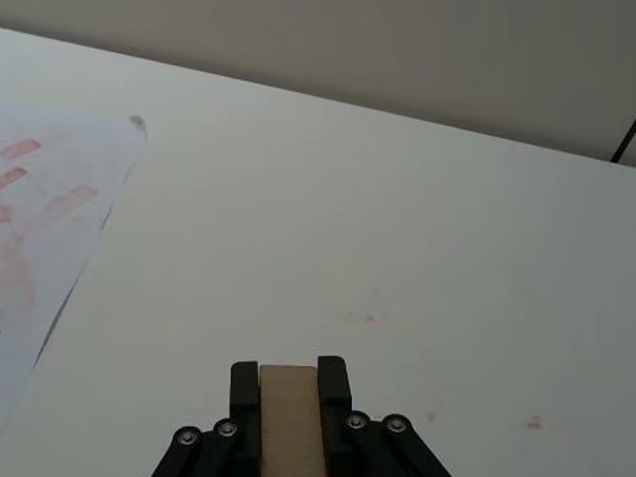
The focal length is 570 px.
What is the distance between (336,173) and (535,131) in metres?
0.149

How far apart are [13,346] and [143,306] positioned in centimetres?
5.7

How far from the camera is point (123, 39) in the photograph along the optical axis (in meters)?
0.406

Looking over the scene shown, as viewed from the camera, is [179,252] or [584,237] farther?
[584,237]

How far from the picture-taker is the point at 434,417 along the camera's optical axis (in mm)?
240

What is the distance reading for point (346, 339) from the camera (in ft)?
0.859

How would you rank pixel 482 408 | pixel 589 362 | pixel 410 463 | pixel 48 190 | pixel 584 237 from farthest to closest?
pixel 584 237, pixel 48 190, pixel 589 362, pixel 482 408, pixel 410 463

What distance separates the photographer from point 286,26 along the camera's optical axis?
377 millimetres

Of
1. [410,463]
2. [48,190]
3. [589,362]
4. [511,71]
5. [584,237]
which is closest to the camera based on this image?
[410,463]

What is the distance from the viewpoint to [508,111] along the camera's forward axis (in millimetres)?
391

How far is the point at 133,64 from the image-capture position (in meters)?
0.401

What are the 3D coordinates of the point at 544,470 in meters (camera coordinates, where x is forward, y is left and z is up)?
(0.231, -0.088, -0.091)

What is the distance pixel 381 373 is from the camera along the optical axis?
0.824 feet

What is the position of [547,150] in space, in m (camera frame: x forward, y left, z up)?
(0.394, -0.154, 0.059)

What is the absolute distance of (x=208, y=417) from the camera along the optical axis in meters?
0.222

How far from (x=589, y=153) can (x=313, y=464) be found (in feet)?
1.103

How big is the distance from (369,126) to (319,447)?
10.74 inches

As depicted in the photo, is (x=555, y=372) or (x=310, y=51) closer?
(x=555, y=372)

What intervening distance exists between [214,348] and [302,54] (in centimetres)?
22.8

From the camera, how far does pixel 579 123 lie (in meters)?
0.386

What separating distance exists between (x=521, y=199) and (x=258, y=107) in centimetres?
17.9

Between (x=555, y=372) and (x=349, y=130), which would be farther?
(x=349, y=130)

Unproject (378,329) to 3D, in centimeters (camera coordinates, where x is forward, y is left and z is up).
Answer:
(26.9, -2.8, -4.2)
